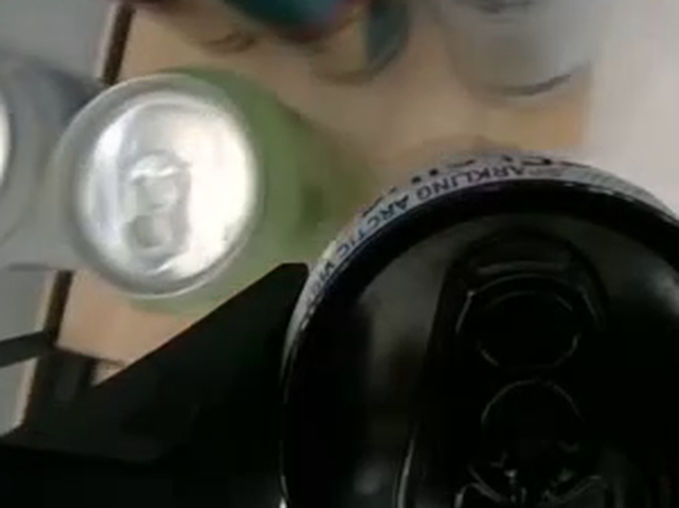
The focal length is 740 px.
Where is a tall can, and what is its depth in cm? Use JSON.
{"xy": [210, 189], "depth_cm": 17.6}
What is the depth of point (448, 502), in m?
0.080
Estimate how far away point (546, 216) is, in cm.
7.9
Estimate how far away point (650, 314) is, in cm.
7.9
